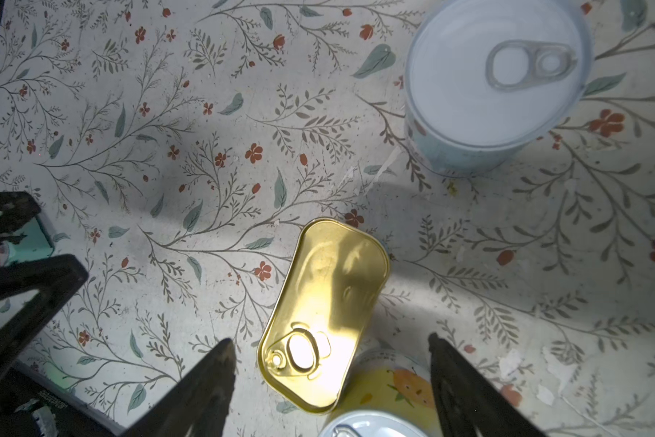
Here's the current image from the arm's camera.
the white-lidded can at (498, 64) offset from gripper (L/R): 7.7cm right
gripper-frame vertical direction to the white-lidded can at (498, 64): up
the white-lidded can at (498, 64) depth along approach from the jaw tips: 6.5cm
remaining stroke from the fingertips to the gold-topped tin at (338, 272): 4.9cm
